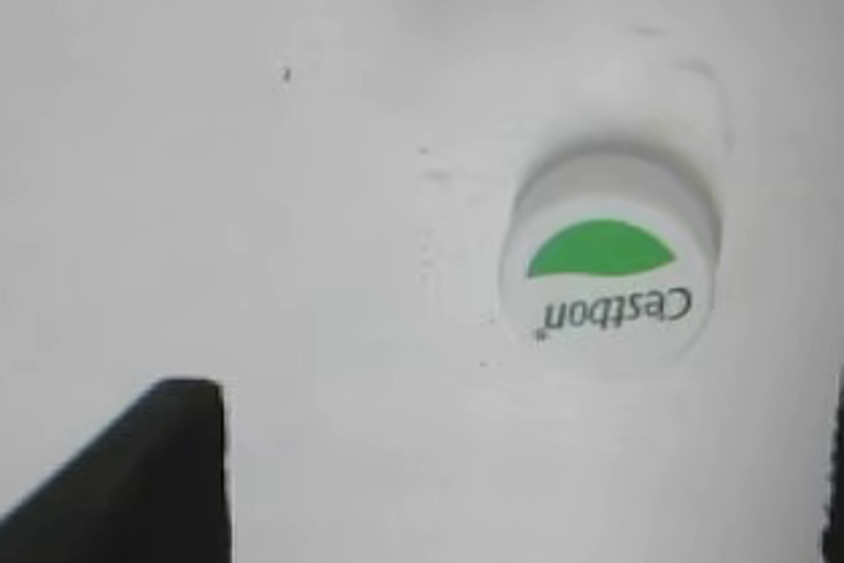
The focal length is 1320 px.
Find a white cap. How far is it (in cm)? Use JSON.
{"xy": [613, 233], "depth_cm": 18.2}
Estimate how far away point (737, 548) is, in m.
0.217
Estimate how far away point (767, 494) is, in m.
0.212
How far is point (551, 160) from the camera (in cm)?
19.1
